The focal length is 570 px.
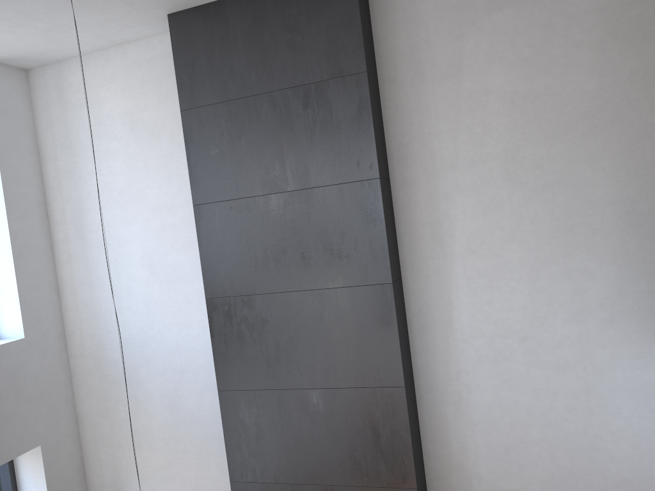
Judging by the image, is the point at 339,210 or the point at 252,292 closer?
the point at 339,210

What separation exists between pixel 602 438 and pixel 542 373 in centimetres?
58

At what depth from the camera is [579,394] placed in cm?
391

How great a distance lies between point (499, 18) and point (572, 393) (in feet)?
8.61

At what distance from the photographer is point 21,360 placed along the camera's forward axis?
4.85 metres

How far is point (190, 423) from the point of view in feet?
16.2

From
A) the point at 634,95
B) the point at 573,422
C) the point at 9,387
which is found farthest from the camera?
the point at 9,387

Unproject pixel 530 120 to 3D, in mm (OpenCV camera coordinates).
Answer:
(1385, -853, 3867)

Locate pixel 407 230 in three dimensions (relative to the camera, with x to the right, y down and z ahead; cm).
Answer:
(59, -11, 420)

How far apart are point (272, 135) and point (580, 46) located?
2165 millimetres

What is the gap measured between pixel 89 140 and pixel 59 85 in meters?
0.59

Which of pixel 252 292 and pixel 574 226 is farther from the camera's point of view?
pixel 252 292

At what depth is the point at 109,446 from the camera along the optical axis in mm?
5263

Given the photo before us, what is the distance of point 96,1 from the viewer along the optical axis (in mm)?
3972

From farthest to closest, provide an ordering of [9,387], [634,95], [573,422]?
[9,387] → [573,422] → [634,95]

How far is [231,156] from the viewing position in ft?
14.0

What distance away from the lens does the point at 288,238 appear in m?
4.17

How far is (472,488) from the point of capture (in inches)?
165

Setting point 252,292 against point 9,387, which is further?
point 9,387

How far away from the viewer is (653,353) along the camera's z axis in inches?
147

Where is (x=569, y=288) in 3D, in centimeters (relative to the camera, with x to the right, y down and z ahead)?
(165, 29, 387)

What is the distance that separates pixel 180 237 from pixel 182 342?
0.92m

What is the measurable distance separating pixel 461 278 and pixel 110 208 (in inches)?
122
